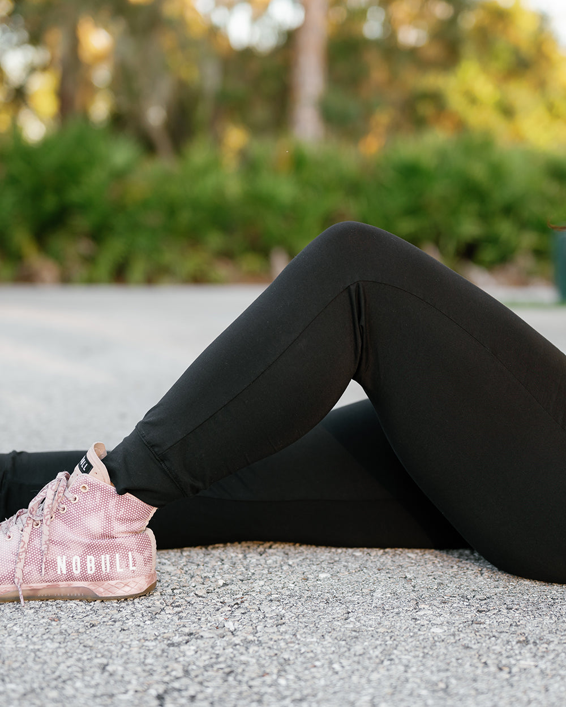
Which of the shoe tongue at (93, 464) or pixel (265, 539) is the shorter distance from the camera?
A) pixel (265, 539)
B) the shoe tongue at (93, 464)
B)
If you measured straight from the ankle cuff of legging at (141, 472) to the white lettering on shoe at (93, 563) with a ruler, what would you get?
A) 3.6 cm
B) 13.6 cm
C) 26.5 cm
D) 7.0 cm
B)
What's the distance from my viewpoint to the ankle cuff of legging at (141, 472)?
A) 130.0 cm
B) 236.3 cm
A)
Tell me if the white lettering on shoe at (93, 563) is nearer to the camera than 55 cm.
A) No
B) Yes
A)
